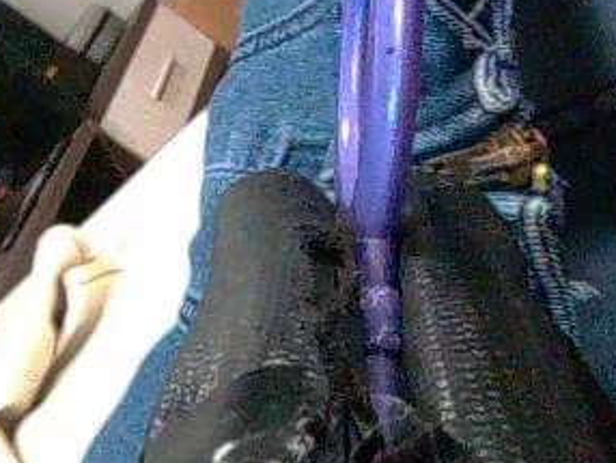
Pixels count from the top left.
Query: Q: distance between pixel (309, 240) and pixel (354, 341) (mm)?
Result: 10
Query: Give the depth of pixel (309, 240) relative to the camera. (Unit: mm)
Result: 74
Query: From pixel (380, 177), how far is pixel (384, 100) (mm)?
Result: 7
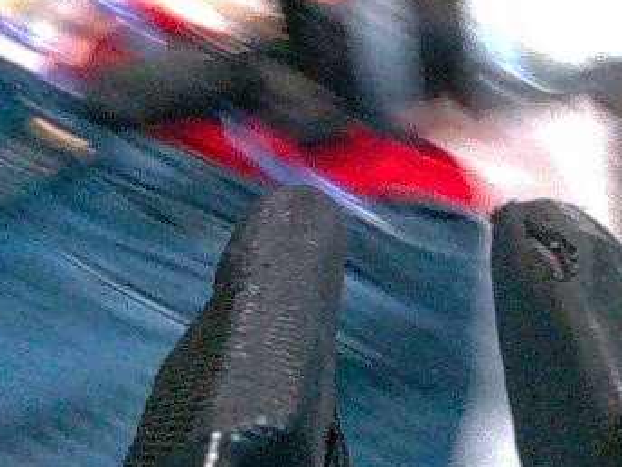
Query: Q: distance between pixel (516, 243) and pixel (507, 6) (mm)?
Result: 210
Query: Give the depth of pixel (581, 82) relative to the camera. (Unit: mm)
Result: 275
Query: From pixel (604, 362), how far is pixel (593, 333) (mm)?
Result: 3
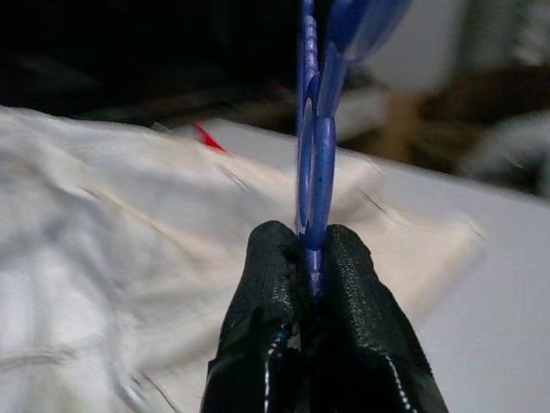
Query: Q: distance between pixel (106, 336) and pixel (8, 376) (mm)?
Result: 64
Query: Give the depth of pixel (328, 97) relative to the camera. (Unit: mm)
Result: 71
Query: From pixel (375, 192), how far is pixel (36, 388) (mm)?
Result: 396
